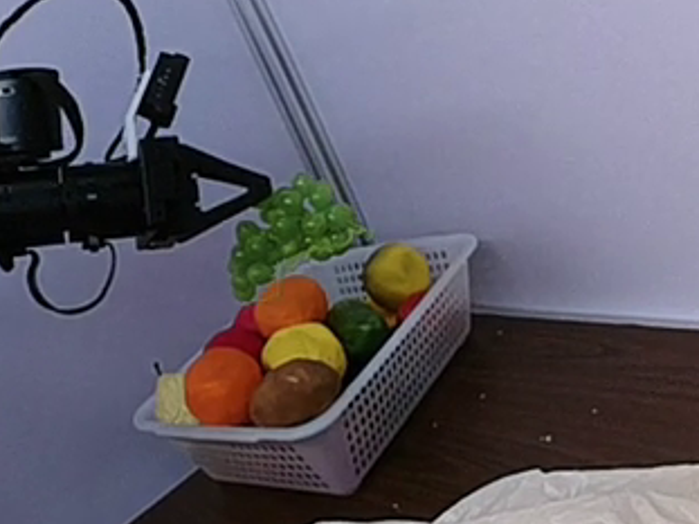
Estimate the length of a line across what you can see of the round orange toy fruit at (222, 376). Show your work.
True span ≈ 6.9 cm
Opposite edges: (208, 423), (231, 350)
Span in pixels = sqrt((231 - 208)^2 + (423 - 350)^2) = 77 px
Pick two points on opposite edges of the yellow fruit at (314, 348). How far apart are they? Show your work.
True span ≈ 7.3 cm
Opposite edges: (265, 344), (345, 352)
Span in pixels = sqrt((345 - 265)^2 + (352 - 344)^2) = 80 px
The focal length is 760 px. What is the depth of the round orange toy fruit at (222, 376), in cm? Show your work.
Distance from the camera = focal length * true span / span in pixels = 760 * 6.9 / 77 = 68.1 cm
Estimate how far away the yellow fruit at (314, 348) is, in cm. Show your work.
Distance from the camera = focal length * true span / span in pixels = 760 * 7.3 / 80 = 69.3 cm
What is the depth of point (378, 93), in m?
0.857
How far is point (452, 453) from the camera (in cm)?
65.6
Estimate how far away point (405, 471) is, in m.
0.664
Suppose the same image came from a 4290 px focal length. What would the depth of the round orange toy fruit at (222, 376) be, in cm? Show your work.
Distance from the camera = focal length * true span / span in pixels = 4290 * 6.9 / 77 = 384.4 cm
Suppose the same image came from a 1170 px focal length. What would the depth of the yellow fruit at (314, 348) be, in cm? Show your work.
Distance from the camera = focal length * true span / span in pixels = 1170 * 7.3 / 80 = 106.8 cm
